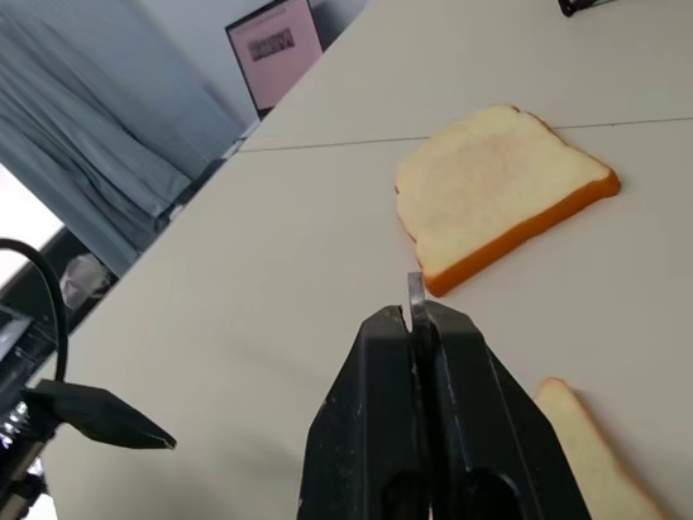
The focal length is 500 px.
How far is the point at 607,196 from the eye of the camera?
0.251m

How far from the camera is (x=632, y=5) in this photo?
0.356m

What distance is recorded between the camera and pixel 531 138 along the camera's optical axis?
302 mm

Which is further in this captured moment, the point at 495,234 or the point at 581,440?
the point at 495,234

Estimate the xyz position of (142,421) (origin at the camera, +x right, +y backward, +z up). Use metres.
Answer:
(-0.082, -0.202, -0.065)

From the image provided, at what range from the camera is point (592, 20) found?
0.376m

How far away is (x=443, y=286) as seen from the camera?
27.4cm

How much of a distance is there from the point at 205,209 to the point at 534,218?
1.529 ft

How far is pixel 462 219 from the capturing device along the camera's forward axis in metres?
0.290

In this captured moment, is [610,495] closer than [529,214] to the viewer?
Yes

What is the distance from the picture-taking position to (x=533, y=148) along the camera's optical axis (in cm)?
29.4

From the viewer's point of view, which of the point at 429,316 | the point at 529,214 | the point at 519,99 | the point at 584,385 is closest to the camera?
the point at 429,316

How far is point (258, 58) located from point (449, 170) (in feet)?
3.096

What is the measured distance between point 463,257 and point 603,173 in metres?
0.081

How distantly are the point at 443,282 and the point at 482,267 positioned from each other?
23 mm

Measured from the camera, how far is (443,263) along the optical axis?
0.273 meters

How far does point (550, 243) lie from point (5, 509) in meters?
0.279

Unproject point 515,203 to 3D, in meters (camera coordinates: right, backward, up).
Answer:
(0.092, -0.272, 0.031)

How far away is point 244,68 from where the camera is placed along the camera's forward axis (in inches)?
47.70

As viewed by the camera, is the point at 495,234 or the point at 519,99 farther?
the point at 519,99

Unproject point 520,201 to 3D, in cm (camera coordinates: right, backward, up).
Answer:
(9.5, -27.0, 3.2)

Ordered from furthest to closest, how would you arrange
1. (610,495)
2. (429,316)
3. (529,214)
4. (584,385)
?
(529,214) → (584,385) → (610,495) → (429,316)

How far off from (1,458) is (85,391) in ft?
0.160
